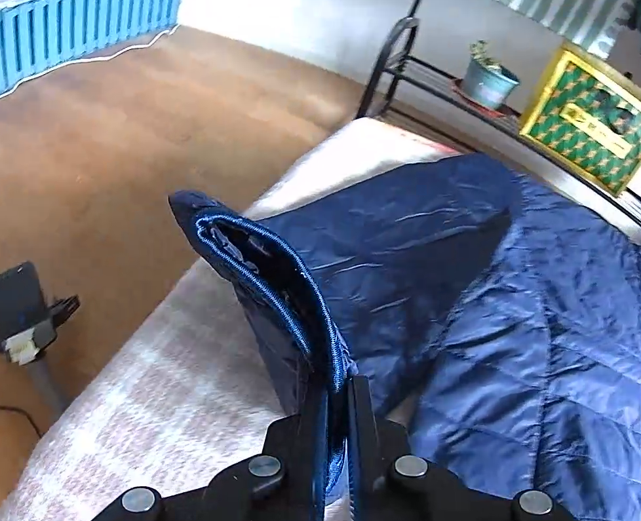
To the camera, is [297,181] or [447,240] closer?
[447,240]

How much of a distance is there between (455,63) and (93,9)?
1.364 meters

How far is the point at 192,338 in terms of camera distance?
0.928ft

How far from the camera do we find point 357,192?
1.388ft

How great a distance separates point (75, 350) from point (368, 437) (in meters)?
0.596

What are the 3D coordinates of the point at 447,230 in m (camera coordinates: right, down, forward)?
(0.124, -0.030, 0.379)

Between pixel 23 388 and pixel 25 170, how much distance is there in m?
0.567

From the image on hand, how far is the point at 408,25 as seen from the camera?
0.910 metres

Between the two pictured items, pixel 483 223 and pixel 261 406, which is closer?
pixel 261 406

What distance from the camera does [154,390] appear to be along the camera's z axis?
0.248 metres

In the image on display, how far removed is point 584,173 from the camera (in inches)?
34.68

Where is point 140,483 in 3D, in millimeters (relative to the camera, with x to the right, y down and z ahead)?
(-112, 134, 202)

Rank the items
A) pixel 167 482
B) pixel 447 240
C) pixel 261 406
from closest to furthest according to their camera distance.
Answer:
pixel 167 482
pixel 261 406
pixel 447 240

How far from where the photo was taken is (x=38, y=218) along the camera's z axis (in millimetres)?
676

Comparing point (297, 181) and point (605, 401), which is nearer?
point (605, 401)

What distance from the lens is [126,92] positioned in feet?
3.533

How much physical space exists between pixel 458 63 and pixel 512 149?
381 millimetres

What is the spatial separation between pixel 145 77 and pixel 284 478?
54.92 inches

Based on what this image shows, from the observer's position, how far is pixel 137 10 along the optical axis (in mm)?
1321

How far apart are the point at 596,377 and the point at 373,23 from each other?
4.735 ft

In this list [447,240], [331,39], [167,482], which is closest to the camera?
[167,482]

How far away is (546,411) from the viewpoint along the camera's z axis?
265 millimetres

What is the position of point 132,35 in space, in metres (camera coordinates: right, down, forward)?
(-0.804, -0.966, 1.386)
